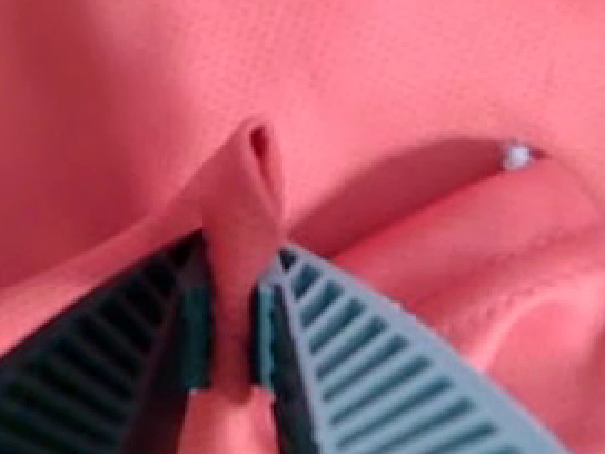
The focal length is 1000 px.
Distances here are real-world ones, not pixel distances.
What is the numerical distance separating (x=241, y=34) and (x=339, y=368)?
0.052 m

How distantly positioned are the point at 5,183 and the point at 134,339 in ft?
0.153

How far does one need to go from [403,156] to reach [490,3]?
1.00 inches

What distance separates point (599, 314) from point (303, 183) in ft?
0.157

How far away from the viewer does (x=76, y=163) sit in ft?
0.475

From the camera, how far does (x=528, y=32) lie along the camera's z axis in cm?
13.8

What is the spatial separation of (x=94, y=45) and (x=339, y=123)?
3.6 centimetres

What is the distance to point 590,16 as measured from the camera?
13.7 centimetres

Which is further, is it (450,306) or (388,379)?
(450,306)

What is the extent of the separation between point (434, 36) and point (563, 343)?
0.166 feet

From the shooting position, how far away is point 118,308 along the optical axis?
114 mm

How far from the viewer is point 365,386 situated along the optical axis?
0.331 ft

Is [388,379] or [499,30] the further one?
[499,30]

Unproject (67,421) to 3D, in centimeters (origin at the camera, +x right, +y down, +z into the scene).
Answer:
(-2.2, 1.8, 9.7)

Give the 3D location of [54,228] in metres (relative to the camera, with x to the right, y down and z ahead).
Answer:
(-0.037, 0.000, 0.149)

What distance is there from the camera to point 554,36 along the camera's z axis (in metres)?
0.138

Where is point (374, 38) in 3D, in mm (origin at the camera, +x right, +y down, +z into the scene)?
(10, -26, 137)

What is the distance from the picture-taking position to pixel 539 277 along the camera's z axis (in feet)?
0.480

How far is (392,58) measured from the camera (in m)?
0.139

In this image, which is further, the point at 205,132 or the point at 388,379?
the point at 205,132

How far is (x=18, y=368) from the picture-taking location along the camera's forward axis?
101 mm
